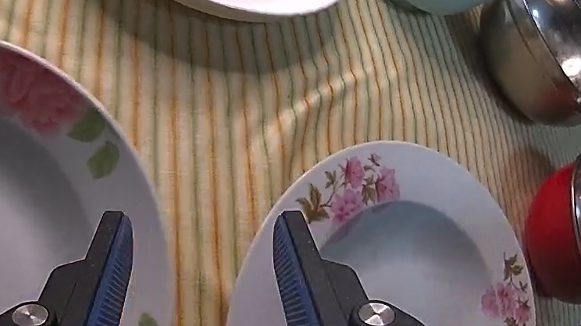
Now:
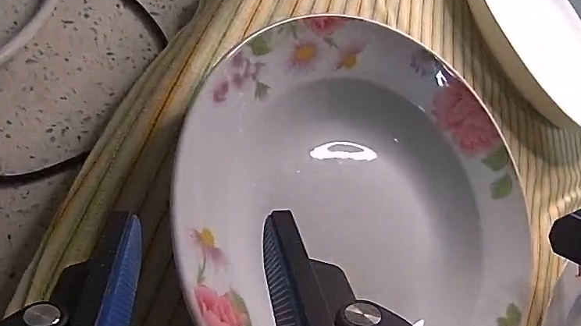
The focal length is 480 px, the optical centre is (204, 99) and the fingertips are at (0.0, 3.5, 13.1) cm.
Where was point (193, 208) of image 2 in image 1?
out of view
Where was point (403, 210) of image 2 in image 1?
out of view
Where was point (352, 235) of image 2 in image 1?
out of view
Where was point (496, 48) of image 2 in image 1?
out of view
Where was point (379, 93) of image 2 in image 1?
out of view
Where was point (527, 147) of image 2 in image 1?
[208, 68]
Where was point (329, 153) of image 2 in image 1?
out of view
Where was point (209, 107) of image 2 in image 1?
out of view
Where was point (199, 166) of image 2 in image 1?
out of view
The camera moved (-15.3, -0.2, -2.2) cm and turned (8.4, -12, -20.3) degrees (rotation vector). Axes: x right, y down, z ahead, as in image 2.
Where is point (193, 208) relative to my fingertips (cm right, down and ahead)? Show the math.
Match in image 1: out of view, so can't triangulate
Estimated depth ≈ 14.1 cm
Right of the camera = (x − centre x) × depth ÷ focal length = (193 − 204) × 14.1 ÷ 480 = -0.3 cm
Down from the camera = (y − centre y) × depth ÷ focal length = (208 − 99) × 14.1 ÷ 480 = 3.2 cm
From the fingertips = (right, down, depth) − fingertips = (-0.3, 3.2, 14.1) − (0.0, 3.5, 13.1) = (-0.3, -0.3, 1.0) cm
If I closed now, would that point be between the fingertips? maybe
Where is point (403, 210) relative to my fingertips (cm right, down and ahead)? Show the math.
Match in image 1: out of view, so can't triangulate
Estimated depth ≈ 20.0 cm
Right of the camera ≈ 9.0 cm
Down from the camera ≈ 5.1 cm
From the fingertips = (right, down, depth) − fingertips = (9.0, 5.1, 20.0) − (0.0, 3.5, 13.1) = (9.0, 1.6, 6.9) cm
If I closed now, would that point be between the fingertips? no
